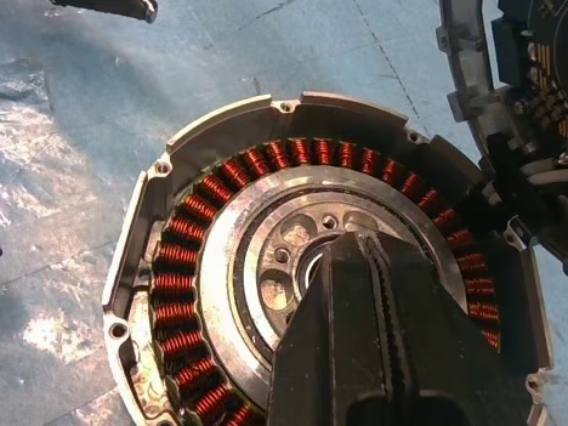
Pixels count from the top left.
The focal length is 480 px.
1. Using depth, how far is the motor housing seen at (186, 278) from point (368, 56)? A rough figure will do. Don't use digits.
thirteen centimetres
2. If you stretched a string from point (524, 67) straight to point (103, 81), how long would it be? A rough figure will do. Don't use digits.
twelve centimetres
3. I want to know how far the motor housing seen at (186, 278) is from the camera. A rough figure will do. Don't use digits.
ten centimetres
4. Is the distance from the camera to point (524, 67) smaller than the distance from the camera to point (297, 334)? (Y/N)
N
